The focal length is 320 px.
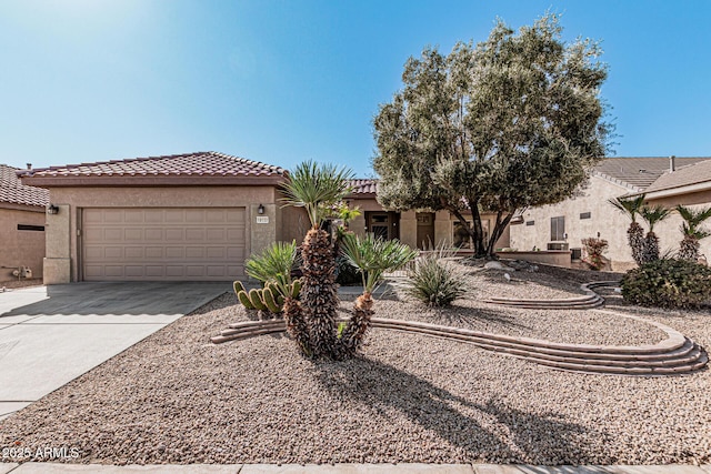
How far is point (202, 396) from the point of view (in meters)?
3.27

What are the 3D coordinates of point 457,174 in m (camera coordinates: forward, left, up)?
(9.44, -3.04, 1.86)

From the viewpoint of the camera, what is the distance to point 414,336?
4926 millimetres

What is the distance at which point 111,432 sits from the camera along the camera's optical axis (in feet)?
9.11

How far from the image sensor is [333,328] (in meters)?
3.93

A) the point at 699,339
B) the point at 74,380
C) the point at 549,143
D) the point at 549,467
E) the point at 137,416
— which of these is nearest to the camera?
the point at 549,467

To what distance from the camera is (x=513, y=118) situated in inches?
368

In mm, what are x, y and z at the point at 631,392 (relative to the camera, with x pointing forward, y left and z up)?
(3615, -3167, -1784)

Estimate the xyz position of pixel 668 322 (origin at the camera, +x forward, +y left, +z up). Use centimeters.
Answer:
(610, -605, -166)

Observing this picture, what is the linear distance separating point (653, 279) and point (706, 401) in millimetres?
4971

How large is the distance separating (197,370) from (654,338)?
6588mm

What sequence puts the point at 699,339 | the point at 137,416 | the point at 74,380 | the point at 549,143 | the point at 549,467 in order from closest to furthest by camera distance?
the point at 549,467
the point at 137,416
the point at 74,380
the point at 699,339
the point at 549,143

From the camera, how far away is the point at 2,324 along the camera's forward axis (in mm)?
5938

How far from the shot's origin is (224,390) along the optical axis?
3.38m

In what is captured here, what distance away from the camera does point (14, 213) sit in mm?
12039

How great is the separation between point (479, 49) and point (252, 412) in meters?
11.7

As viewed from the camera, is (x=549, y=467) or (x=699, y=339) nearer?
(x=549, y=467)

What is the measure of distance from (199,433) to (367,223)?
14.2 meters

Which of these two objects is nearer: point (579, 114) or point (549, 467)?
point (549, 467)

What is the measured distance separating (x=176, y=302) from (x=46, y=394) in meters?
4.13

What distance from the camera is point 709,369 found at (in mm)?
4273

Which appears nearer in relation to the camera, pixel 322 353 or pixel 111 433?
pixel 111 433

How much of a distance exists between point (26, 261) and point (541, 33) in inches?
790
